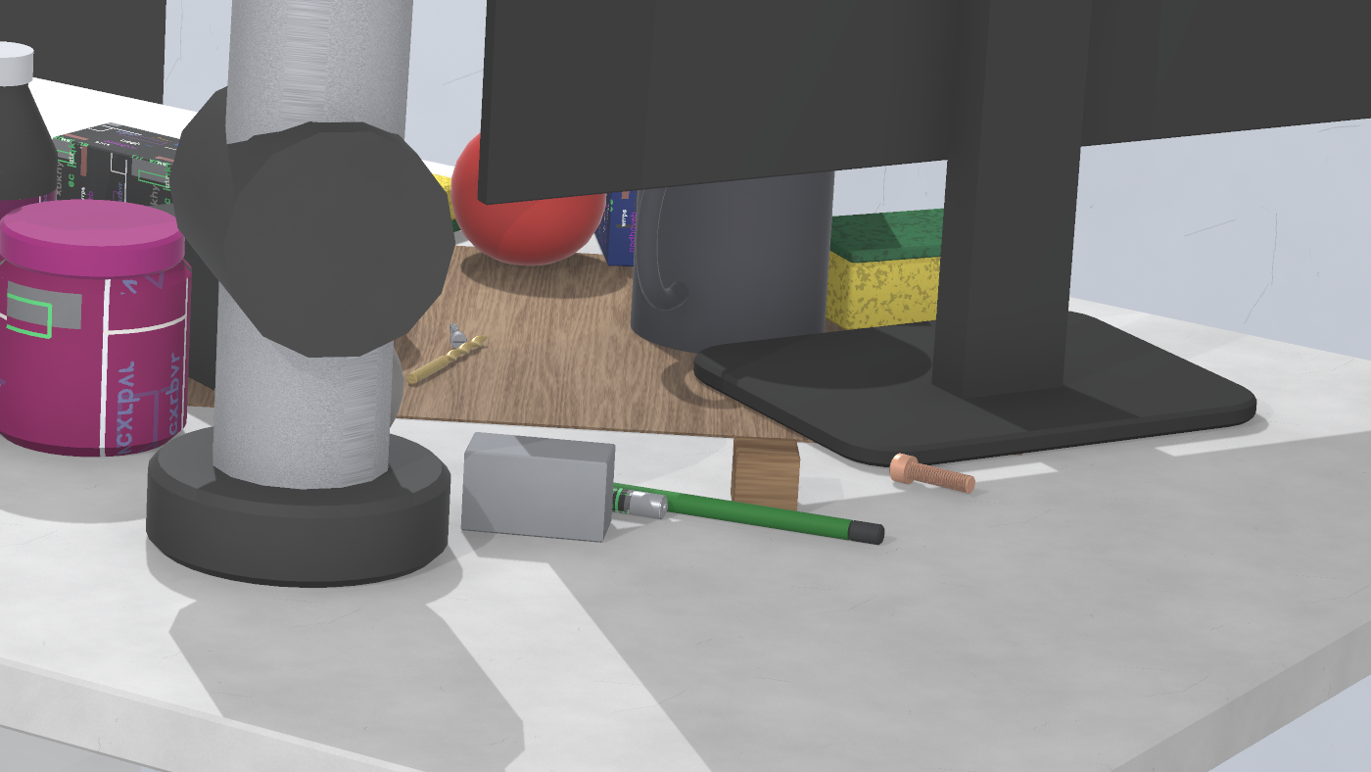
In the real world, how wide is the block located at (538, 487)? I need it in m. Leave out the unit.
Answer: 0.04
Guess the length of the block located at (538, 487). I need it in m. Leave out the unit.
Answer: 0.06
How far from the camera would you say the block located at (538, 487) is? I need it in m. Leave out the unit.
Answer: 2.57
